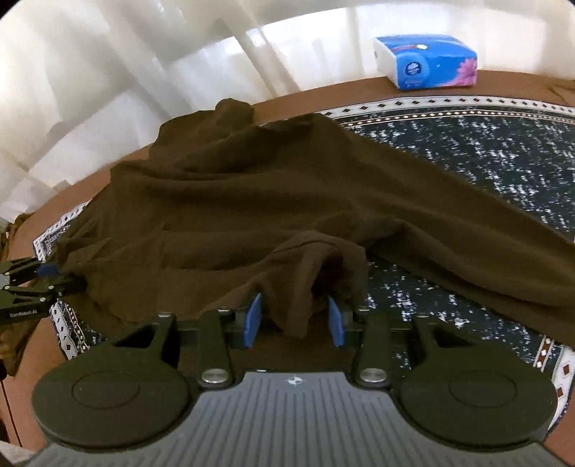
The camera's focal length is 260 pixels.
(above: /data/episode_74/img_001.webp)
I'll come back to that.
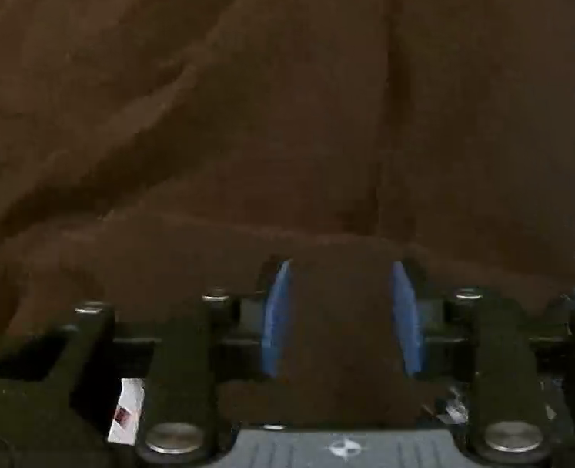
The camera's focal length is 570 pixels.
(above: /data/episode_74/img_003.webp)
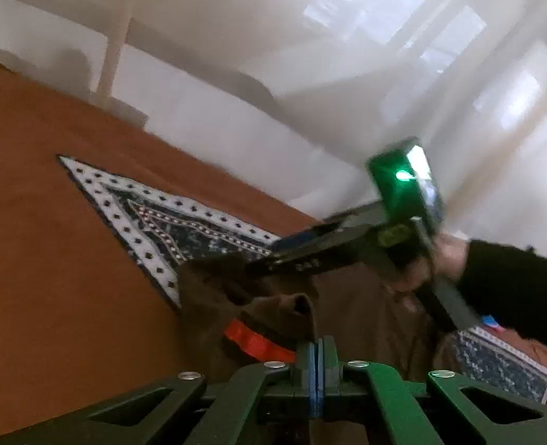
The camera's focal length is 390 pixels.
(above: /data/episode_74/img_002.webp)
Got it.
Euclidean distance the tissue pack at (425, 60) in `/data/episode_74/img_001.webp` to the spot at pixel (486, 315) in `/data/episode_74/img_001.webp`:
31 centimeters
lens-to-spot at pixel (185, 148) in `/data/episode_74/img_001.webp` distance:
33 centimeters
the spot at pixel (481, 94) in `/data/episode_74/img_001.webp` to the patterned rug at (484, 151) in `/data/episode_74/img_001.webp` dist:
13 centimeters
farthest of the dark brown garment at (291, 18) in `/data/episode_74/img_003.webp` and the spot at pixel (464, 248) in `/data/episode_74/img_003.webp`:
the dark brown garment at (291, 18) in `/data/episode_74/img_003.webp`
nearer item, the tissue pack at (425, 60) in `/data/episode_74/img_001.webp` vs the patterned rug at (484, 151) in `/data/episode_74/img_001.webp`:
the patterned rug
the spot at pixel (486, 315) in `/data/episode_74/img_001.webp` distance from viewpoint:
14 centimeters
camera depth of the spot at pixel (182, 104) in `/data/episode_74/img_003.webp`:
26 centimeters
